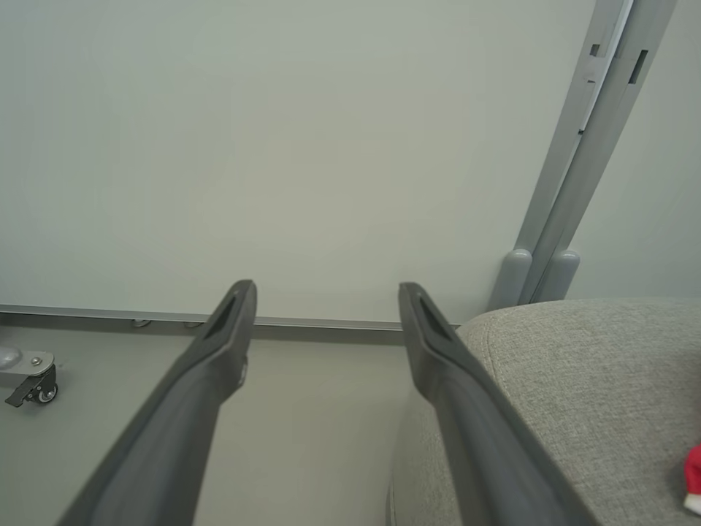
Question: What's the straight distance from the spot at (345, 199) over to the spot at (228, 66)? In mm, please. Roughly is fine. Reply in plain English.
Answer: My estimate is 218 millimetres.

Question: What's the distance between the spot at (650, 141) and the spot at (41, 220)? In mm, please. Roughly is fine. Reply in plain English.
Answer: Roughly 854 millimetres.

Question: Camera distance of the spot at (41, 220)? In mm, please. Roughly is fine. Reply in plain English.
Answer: It's 501 millimetres away.

